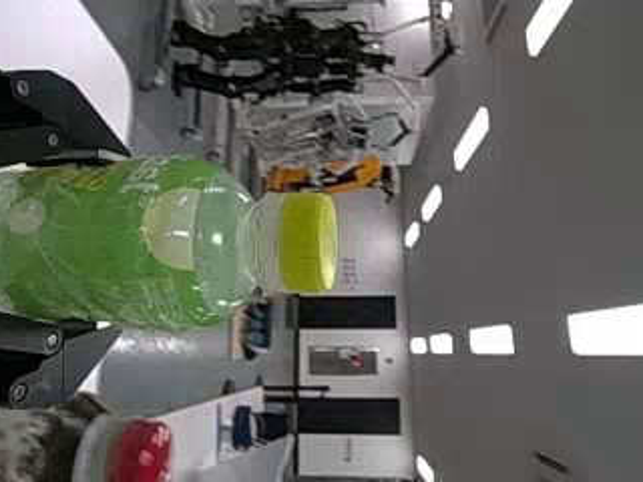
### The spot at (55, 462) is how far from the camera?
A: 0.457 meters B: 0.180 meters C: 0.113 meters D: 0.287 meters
B

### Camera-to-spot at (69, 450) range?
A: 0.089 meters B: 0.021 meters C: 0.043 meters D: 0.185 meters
D

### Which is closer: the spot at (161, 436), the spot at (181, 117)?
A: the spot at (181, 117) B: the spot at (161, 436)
B

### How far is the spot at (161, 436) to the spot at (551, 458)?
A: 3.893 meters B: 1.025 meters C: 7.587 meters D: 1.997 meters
A

